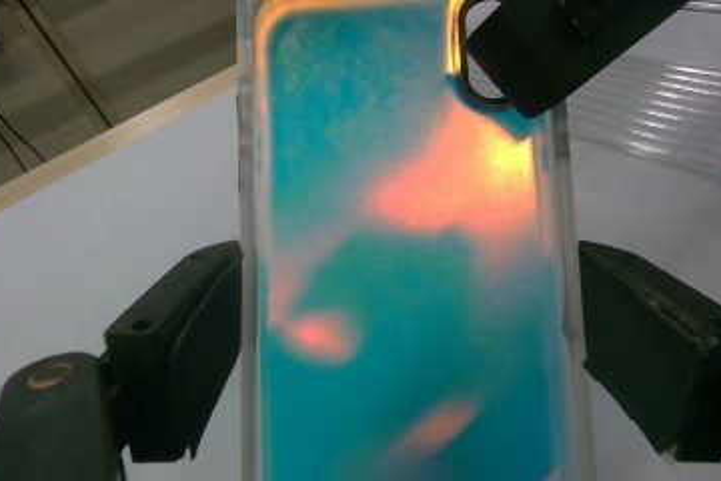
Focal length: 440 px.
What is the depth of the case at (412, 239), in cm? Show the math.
Actual size ≈ 5.9 cm
Endpoints: (258, 241), (552, 239)
Size in pixels = √((552 - 258)² + (241 - 239)²) = 294 px
Depth = focal length · actual size / size in pixels = 440 · 5.9 / 294 = 8.8 cm
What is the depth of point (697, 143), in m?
0.21
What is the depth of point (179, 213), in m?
0.26
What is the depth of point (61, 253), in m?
0.26
